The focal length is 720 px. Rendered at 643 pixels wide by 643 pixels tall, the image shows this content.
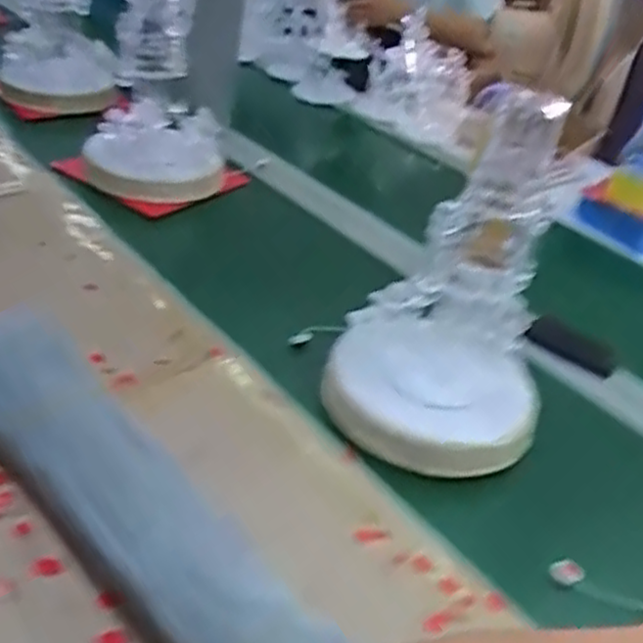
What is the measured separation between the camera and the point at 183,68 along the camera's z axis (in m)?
1.078

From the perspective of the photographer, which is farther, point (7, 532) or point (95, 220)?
point (95, 220)

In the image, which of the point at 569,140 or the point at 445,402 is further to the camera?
the point at 569,140

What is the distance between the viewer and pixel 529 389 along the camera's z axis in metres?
0.742

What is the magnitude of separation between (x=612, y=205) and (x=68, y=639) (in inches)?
41.38

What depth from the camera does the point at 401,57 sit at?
4.837ft

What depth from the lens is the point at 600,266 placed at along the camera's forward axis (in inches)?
48.53

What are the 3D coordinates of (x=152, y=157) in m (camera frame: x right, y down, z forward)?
(-0.251, -0.244, 1.052)

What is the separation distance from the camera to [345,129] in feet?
5.235

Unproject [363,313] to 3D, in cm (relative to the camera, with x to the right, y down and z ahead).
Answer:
(4.2, -0.8, 72.9)

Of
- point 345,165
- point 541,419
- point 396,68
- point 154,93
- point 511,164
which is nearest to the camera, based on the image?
point 511,164

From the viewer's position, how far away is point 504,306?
2.456ft

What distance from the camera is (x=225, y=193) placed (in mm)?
1158

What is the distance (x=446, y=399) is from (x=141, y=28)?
673 millimetres

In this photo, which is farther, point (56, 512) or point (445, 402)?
point (445, 402)

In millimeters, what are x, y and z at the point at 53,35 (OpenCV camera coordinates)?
(-478, -510, 1249)

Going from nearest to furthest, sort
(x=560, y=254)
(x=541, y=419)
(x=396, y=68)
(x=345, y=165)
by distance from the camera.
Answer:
(x=541, y=419)
(x=560, y=254)
(x=396, y=68)
(x=345, y=165)

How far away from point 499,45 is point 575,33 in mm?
196

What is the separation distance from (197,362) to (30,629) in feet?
1.055

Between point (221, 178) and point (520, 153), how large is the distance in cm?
64.3

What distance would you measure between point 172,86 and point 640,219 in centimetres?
78.4

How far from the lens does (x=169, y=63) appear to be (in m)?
1.028

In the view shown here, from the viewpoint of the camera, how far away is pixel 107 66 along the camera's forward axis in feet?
4.066
